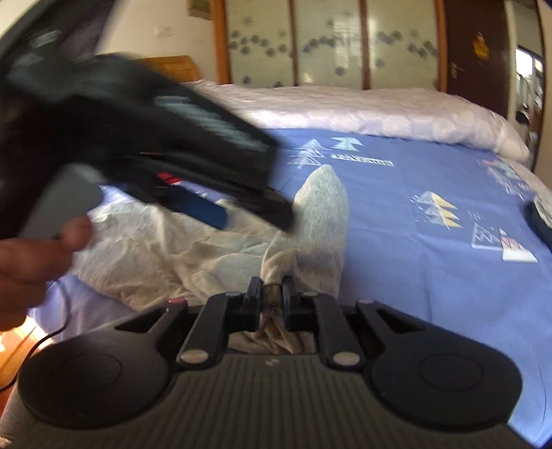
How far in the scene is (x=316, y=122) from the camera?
905mm

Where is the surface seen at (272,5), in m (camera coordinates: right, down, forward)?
(0.029, -1.948, 1.699)

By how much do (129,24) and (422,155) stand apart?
68.76 inches

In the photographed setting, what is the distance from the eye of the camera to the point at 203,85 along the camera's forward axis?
1.707 m

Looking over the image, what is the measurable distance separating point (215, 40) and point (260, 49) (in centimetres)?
44.0

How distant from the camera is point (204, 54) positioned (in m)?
1.854

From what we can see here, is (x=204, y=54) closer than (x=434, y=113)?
No

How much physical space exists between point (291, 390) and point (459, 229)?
0.460 meters

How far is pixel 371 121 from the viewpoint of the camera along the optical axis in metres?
0.833

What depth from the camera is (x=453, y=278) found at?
0.908 feet

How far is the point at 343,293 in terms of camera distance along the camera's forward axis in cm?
28.4

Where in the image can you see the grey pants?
[317, 221]

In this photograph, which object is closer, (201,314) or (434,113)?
(201,314)

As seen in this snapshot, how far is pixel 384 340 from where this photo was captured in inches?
2.37

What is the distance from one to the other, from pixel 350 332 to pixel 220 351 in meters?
0.037

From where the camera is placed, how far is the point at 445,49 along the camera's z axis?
143.4 centimetres

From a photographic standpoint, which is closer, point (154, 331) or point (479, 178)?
point (154, 331)

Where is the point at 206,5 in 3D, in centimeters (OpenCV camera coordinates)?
(-57.6, -198.0, 167.3)
